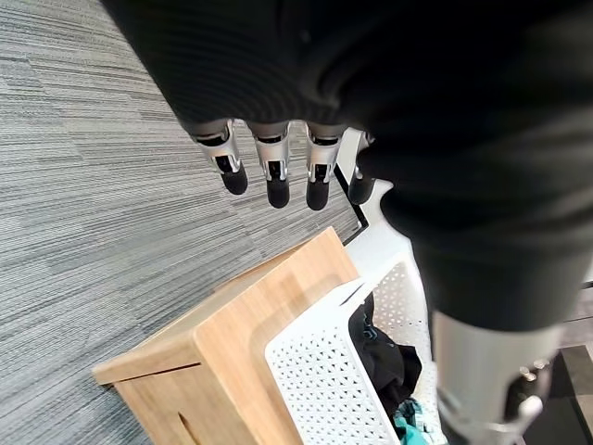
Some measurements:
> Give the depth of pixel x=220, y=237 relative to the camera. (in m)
The camera is 0.91 m from pixel x=220, y=237.
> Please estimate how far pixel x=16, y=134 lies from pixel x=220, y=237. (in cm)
51 cm or so.
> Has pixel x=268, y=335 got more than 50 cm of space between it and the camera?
no
